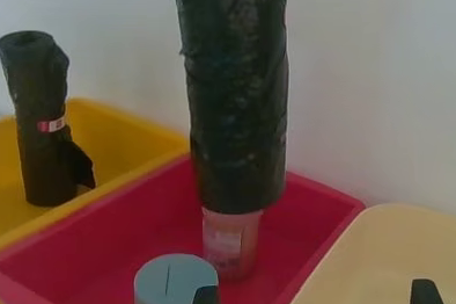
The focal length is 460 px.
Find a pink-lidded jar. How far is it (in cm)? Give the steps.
Location: (229, 236)
Edges: (204, 244), (257, 245)
Size in pixels = sqrt((257 - 204)**2 + (245 - 244)**2) = 53 px
True size ~ 4.5 cm
Depth = focal length * true size / size in pixels = 460 * 4.5 / 53 = 39.1 cm
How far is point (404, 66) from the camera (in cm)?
38.2
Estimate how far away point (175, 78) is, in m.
0.486
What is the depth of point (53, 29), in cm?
52.7
